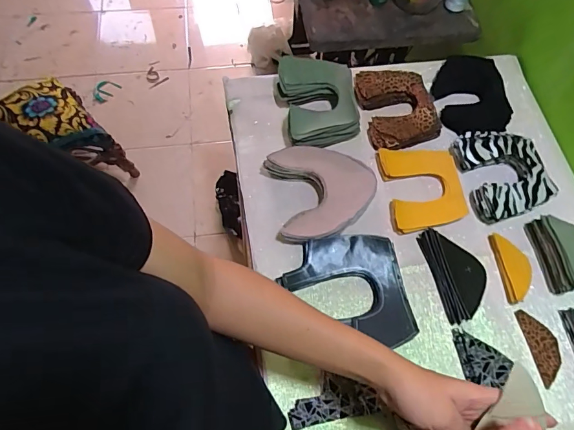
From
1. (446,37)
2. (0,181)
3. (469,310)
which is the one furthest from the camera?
(446,37)

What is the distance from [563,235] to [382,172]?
0.966ft

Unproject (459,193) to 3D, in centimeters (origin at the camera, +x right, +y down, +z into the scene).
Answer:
(29.5, -3.7, 69.0)

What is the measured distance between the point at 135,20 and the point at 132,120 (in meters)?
0.610

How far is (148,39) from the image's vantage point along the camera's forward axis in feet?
6.495

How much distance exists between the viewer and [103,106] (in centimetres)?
174.2

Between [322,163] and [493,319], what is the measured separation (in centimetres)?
36.1

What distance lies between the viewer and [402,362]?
0.378 m

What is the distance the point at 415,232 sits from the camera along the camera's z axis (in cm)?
67.4

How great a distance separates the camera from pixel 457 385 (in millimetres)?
368

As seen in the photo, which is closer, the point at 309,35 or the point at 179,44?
the point at 309,35

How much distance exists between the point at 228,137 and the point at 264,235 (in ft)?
3.515

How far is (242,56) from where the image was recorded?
1.863m

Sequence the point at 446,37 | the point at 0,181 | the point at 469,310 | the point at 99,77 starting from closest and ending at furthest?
the point at 0,181 < the point at 469,310 < the point at 446,37 < the point at 99,77

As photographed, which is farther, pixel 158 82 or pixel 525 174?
pixel 158 82

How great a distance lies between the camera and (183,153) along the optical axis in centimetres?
167.5

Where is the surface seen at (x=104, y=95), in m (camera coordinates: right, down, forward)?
(-0.806, -0.527, 1.779)

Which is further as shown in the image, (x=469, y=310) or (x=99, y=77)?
(x=99, y=77)

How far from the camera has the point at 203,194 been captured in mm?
1564

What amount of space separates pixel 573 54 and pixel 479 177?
276 millimetres

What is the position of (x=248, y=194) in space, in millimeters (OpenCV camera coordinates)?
(-68, -36, 717)

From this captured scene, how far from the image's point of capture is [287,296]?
0.410 meters

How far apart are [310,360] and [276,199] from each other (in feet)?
1.183
